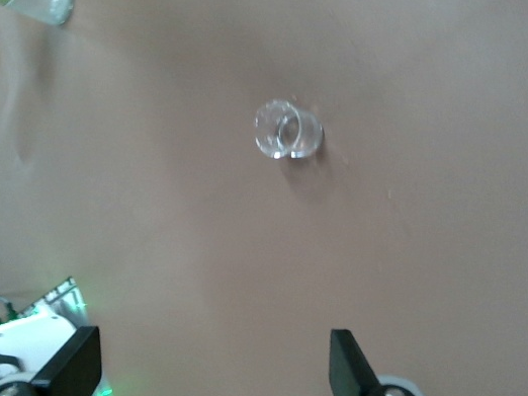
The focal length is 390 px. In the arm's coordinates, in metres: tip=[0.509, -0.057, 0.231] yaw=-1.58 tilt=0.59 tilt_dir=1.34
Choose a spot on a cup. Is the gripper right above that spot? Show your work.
Cup: at (287, 131)
Where the gripper would land: (370, 257)
Error right in the image ≈ -0.081 m
Error up in the image ≈ 0.124 m
Image right, in the arm's axes = (cos(yaw), sin(yaw)) = (cos(-1.58), sin(-1.58)) = (-0.009, -1.000)
Image up, in the arm's axes = (-sin(yaw), cos(yaw)) = (1.000, -0.009)
Move = error right × image right + error up × image up = -0.081 × (-0.009, -1.000) + 0.124 × (1.000, -0.009) = (0.125, 0.080) m
New position = tip + move = (0.509, -0.057) + (0.125, 0.080) = (0.634, 0.023) m
Distance to move = √(0.125² + 0.080²) = 0.148 m
Lined up (within 0.02 m)? 0.148 ≥ 0.02, so no
